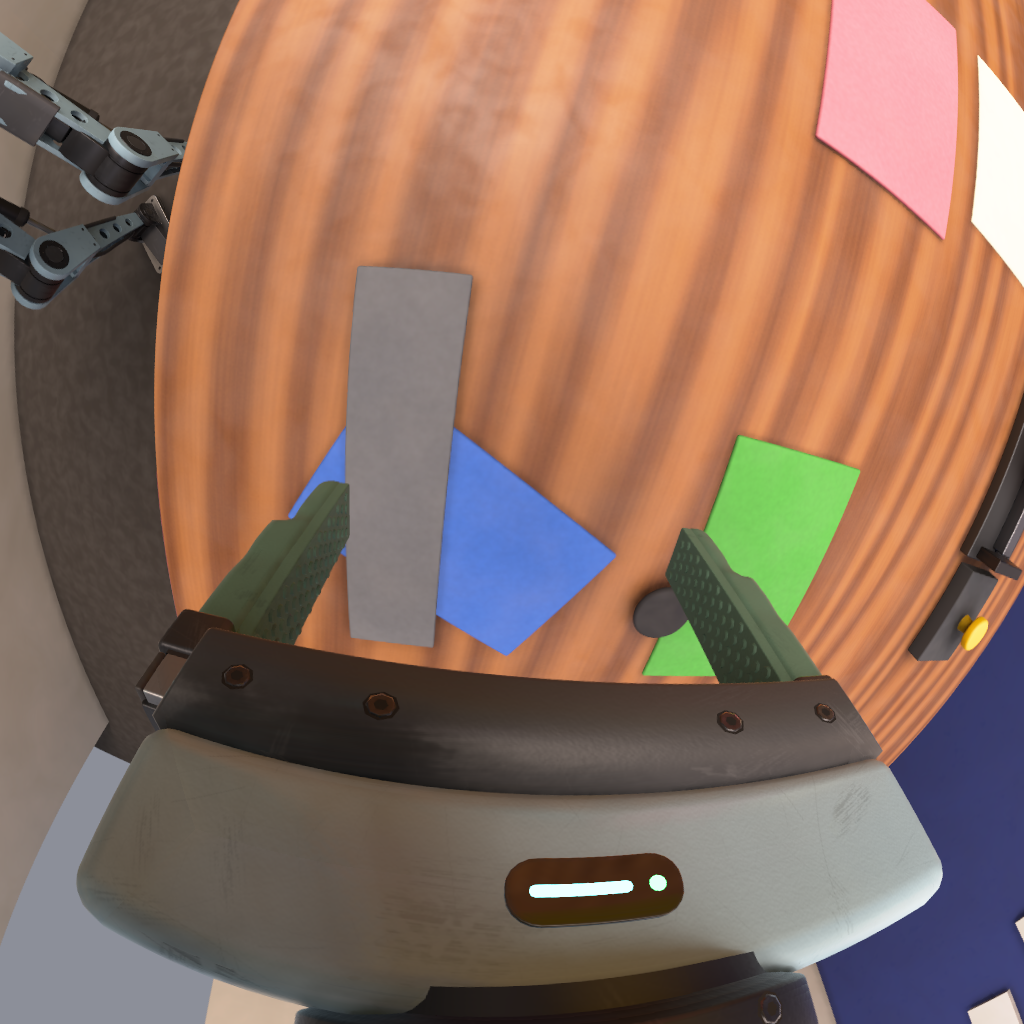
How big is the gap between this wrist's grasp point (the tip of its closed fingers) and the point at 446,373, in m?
0.119

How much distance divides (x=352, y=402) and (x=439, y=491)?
0.070m

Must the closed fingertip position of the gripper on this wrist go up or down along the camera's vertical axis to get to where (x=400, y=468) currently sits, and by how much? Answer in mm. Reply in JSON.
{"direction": "up", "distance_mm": 31}

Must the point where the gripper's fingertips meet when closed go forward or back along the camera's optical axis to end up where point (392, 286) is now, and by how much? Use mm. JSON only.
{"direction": "forward", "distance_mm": 59}

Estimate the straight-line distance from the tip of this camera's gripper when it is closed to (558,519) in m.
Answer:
0.129

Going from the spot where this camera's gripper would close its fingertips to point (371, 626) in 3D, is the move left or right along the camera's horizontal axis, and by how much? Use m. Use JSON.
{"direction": "left", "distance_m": 0.098}

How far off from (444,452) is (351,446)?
0.172 feet

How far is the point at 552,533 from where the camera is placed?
0.929ft

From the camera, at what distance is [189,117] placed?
0.631 meters

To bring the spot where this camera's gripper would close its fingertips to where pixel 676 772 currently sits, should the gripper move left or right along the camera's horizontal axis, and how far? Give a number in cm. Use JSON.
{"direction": "right", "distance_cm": 2.0}

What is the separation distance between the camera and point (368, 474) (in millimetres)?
256

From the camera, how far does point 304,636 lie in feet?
1.036

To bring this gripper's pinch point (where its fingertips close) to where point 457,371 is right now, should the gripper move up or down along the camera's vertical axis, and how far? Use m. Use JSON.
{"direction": "up", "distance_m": 0.079}

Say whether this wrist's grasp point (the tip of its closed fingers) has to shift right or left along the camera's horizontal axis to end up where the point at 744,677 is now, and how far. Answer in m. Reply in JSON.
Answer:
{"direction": "right", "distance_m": 0.056}

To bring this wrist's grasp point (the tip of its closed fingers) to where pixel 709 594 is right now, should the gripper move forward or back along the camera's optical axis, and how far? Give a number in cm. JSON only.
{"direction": "back", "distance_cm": 2.5}

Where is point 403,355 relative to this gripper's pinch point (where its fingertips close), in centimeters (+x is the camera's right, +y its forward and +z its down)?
(-5.8, 7.6, -8.7)

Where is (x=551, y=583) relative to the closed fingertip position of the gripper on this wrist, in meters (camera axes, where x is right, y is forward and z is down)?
(0.024, 0.147, 0.040)

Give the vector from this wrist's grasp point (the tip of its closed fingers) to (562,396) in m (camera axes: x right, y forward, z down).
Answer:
(0.026, 0.098, -0.070)

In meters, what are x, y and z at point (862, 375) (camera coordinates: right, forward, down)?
(0.240, 0.249, -0.093)

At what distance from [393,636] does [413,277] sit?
0.228m
